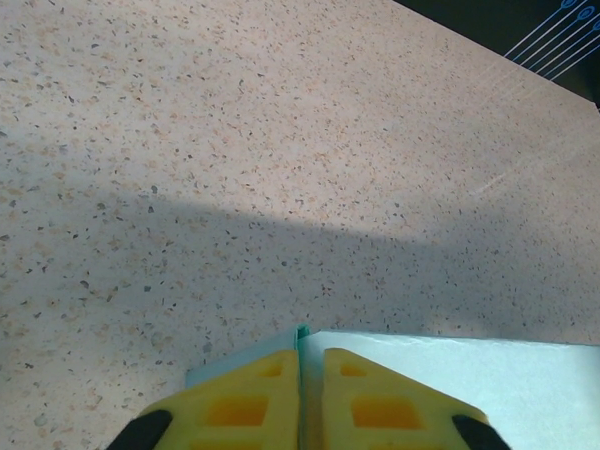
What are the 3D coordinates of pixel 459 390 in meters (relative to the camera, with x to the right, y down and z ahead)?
(0.046, 0.048, 0.111)

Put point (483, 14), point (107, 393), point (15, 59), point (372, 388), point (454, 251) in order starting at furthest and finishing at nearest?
1. point (483, 14)
2. point (454, 251)
3. point (15, 59)
4. point (107, 393)
5. point (372, 388)

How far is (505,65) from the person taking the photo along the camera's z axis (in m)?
0.499

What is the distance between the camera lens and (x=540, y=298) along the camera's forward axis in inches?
13.02

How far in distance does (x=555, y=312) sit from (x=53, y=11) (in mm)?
425

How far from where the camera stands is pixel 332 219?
0.251 metres

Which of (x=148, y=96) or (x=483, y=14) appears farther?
(x=483, y=14)

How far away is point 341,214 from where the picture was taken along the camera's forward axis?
0.257 metres

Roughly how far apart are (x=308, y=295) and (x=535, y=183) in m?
0.324

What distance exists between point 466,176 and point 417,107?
0.252ft

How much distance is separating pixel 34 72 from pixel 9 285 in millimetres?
109

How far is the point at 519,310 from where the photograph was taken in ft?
1.018

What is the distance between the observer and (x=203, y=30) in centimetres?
26.2

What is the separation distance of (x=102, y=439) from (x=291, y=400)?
0.124 meters

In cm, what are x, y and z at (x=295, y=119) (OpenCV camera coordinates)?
(-0.3, -7.3, 27.1)

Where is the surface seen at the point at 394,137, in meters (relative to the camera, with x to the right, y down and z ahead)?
(0.078, -0.072, 0.319)

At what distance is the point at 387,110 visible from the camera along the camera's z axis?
12.97 inches

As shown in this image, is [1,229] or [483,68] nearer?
[1,229]

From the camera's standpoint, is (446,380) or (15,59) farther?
(15,59)

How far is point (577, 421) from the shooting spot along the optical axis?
0.430 feet

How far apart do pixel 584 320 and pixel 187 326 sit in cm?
36.1

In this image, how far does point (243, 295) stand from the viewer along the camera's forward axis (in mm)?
201

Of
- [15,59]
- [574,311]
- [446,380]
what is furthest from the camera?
[574,311]
